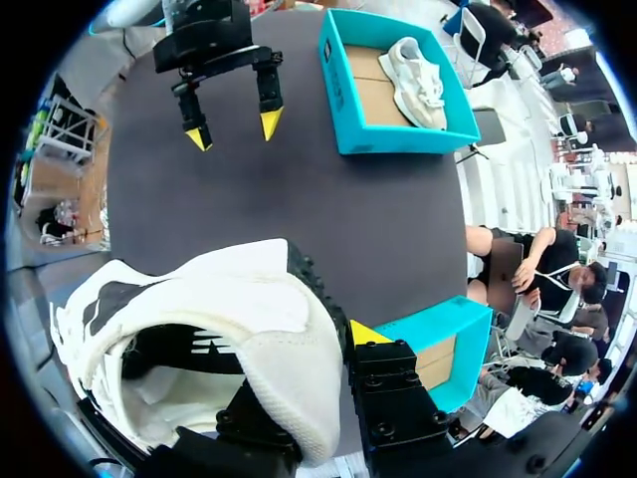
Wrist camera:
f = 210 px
Query: Range to pixel (x=266, y=70)?
Result: The depth is 14.6 cm.
Query: Does pixel (x=372, y=115) fall at a range of less than 80 cm from the camera? Yes or no?
Result: yes
Query: How far away from the viewer does pixel (x=252, y=88) sit?
Result: That's 36.1 cm.
